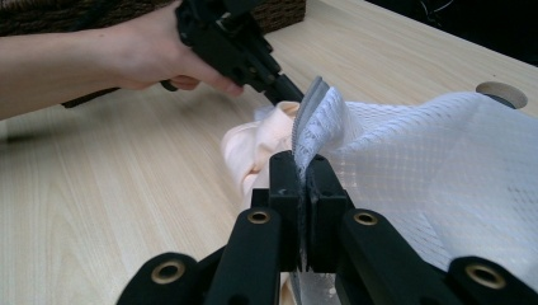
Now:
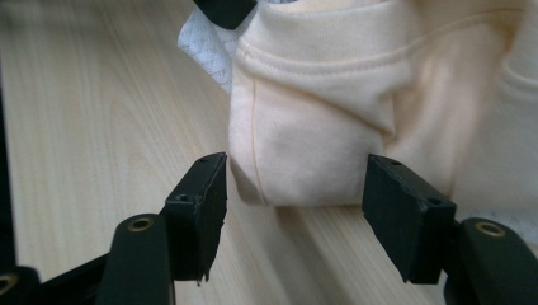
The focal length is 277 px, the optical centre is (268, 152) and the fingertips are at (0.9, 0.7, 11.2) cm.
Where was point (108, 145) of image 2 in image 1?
[47, 249]
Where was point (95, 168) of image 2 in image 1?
[35, 268]
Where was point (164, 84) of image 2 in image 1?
[96, 199]
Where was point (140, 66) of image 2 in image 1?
[80, 187]
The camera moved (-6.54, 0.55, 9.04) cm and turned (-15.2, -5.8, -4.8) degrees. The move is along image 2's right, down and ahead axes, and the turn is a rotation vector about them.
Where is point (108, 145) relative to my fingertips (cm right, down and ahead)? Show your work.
Match in image 1: (47, 249)
Lens distortion: small
Corrected for the turn = (47, 249) rotated by (15.2, 5.8, 4.8) degrees = (94, 153)
Disparity in x = 94 - 108 = -14 px
Pixels from centre = 94 - 268 = -174 px
Depth = (focal length · move right - pixels from centre · move ahead) / disparity = (277 · (-6.54) - (-174) · 9.04) / (-14) = (-1811.58 - (-1572.96)) / (-14) = -238.62 / (-14) = 17.0 cm
Right of the camera = (x - centre x) · depth / focal length = (108 - 268) · 17.0 / 277 = -9.8 cm
Down from the camera = (y - centre y) · depth / focal length = (145 - 152) · 17.0 / 277 = -0.4 cm
Offset = (right, down, depth) - fingertips = (-9.8, -0.4, 17.0) - (0.9, 0.7, 11.2) = (-10.7, -1.1, 5.8) cm
Between the fingers? no
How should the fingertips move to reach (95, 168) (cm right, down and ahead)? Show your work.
Match in image 1: (35, 268)
Lens distortion: small
Corrected for the turn = (35, 268) rotated by (15.2, 5.8, 4.8) degrees = (86, 168)
Disparity in x = 86 - 95 = -9 px, too small to triangulate
Depth ≈ 15.7 cm
Right of the camera = (x - centre x) · depth / focal length = (95 - 268) · 15.7 / 277 = -9.8 cm
Down from the camera = (y - centre y) · depth / focal length = (168 - 152) · 15.7 / 277 = 0.9 cm
Offset = (right, down, depth) - fingertips = (-9.8, 0.9, 15.7) - (0.9, 0.7, 11.2) = (-10.7, 0.2, 4.5) cm
Between the fingers? no
